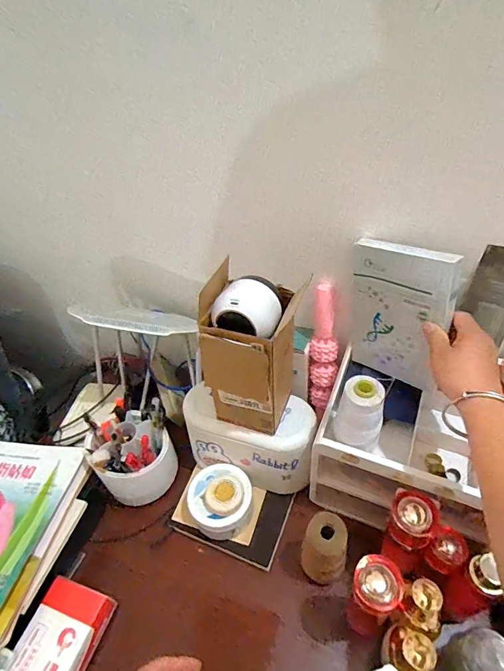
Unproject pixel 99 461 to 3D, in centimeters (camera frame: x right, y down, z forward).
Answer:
(-20.7, 17.1, 52.7)

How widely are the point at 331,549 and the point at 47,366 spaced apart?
0.725 meters

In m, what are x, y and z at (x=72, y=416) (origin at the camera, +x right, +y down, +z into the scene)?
(-0.338, 0.152, 0.732)

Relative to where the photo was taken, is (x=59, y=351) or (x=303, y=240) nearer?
(x=303, y=240)

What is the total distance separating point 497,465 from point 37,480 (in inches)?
23.48

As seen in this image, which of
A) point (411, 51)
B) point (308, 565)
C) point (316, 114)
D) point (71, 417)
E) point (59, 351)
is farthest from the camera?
point (59, 351)

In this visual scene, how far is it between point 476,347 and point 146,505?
0.526 metres

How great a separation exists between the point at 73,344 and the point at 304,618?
717 millimetres

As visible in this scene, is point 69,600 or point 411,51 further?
point 69,600

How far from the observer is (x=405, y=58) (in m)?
0.410

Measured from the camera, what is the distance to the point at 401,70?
41.7 cm

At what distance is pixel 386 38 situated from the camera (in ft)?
1.324

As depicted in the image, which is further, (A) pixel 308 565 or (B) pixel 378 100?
(A) pixel 308 565

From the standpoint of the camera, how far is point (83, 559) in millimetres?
590

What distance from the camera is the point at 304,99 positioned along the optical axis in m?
0.451

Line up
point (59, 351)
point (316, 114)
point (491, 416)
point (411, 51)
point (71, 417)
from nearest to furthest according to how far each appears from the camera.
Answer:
point (491, 416), point (411, 51), point (316, 114), point (71, 417), point (59, 351)

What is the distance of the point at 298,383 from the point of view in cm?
62.3

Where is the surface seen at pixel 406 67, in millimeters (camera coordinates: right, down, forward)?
(165, -287, 415)

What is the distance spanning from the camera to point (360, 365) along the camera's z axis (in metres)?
0.573

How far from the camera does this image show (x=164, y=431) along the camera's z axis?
2.036ft

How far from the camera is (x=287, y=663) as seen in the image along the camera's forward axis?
481mm

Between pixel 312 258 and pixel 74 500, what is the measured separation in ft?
1.602

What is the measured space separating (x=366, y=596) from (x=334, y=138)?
50.8 cm
